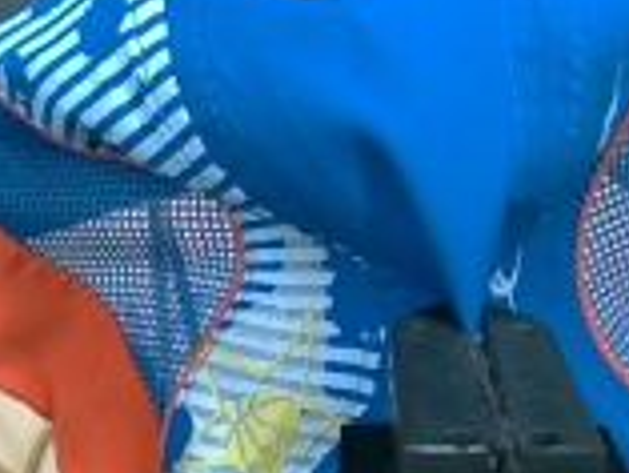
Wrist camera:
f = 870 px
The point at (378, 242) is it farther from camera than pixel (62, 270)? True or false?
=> false
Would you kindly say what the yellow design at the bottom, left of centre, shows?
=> It shows a basketball with angular lines around it.
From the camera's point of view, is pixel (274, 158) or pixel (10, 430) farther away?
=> pixel (10, 430)
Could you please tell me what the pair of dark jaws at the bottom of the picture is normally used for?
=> Gripping and picking things up
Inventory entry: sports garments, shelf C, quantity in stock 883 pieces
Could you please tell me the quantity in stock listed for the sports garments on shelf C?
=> 883 pieces
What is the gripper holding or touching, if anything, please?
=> A fold of blue fabric
